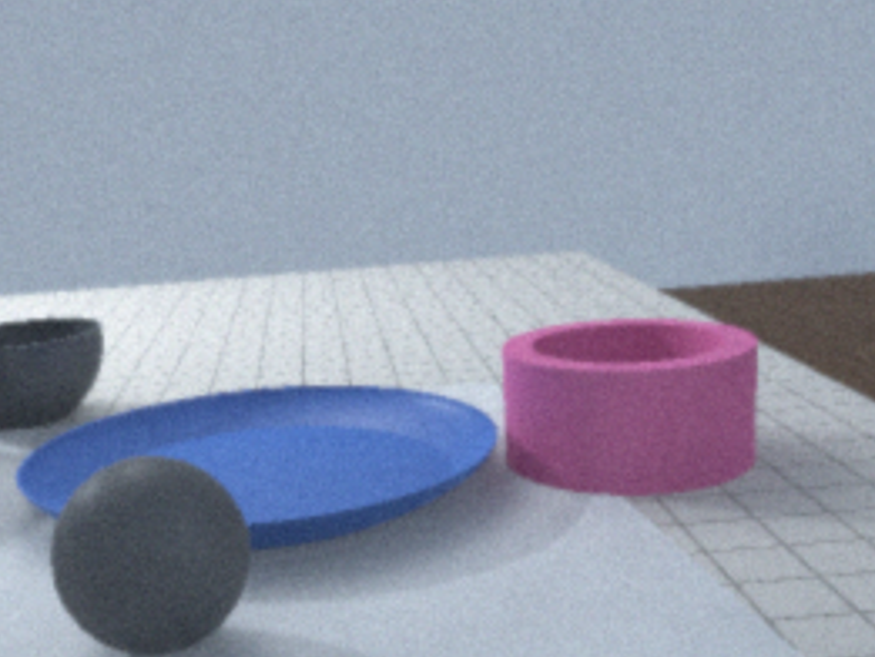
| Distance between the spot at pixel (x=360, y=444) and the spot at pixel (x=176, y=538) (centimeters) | 21.3 |
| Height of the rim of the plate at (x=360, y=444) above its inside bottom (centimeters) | 1.5 |
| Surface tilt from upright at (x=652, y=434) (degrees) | 0 |
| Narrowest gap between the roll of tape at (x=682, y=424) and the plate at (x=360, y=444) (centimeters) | 0.5 |
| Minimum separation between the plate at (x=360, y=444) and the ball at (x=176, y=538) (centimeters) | 2.1 |
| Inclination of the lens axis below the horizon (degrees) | 11 |
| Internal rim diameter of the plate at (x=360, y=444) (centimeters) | 19.0 |
